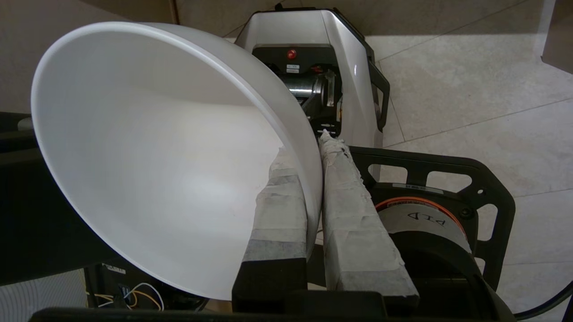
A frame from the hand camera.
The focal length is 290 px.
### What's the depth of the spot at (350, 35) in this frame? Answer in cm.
Approx. 81.7 cm.

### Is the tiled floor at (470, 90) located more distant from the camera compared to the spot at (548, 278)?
No.

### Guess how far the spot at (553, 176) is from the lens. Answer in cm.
Approx. 101.9 cm.

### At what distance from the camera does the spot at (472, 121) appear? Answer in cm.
Approx. 102.4 cm.

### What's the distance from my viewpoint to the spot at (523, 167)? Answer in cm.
Approx. 103.7 cm.

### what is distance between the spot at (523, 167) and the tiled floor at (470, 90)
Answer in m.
Approx. 0.358 m.

